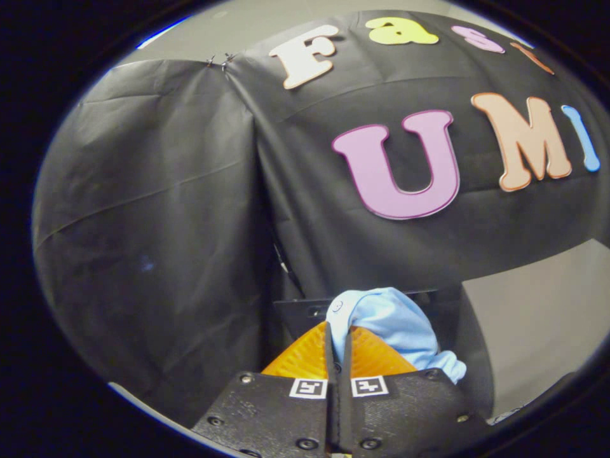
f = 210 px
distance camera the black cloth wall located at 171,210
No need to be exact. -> Roughly 489 mm
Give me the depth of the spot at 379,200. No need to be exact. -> Roughly 518 mm
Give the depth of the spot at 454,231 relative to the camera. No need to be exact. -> Roughly 443 mm
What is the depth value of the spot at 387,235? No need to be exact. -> Roughly 539 mm
